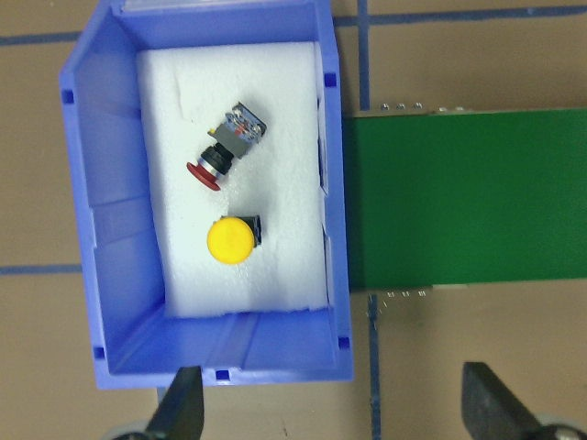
- Confirm or deny: the yellow cap seen at (x=231, y=238) is wider than 8.7 cm.
A: No B: Yes
- A
